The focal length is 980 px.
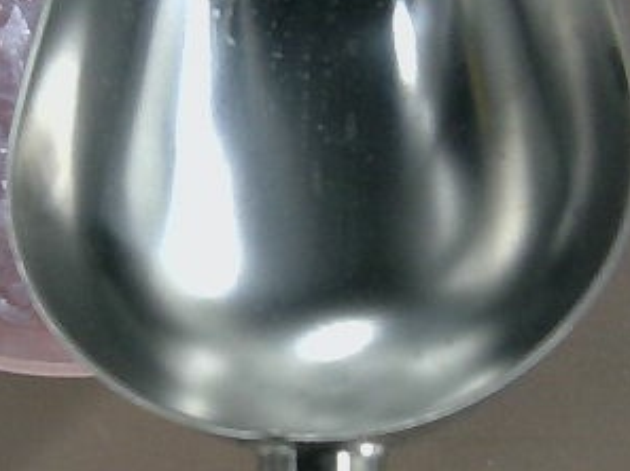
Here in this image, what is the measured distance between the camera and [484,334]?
144 mm

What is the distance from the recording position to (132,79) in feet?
0.497

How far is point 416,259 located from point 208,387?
36 millimetres

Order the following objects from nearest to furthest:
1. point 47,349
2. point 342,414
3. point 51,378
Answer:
point 342,414 < point 47,349 < point 51,378

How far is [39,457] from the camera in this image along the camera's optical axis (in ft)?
1.110

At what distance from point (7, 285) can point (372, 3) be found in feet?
0.596

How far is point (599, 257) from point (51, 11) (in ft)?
0.310

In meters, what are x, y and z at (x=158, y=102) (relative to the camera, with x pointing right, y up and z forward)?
(-0.024, 0.020, 0.150)

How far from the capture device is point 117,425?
341mm

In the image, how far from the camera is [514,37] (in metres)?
0.153

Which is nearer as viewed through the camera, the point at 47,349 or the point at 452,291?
the point at 452,291

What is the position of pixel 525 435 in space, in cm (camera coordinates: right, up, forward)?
(7.3, -7.0, 34.6)

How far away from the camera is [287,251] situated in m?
0.146

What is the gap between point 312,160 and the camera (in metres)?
0.147

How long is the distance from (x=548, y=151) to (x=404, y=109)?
0.022 m

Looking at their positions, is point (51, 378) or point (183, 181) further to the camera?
point (51, 378)

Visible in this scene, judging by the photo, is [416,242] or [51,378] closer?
[416,242]

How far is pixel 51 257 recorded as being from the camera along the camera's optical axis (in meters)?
0.146

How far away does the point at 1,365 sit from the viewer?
0.248m

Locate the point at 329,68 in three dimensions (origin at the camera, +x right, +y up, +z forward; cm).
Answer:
(0.2, 2.5, 15.0)

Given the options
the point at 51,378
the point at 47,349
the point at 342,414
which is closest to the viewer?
the point at 342,414

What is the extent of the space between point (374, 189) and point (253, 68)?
26 mm

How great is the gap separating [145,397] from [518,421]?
232 mm
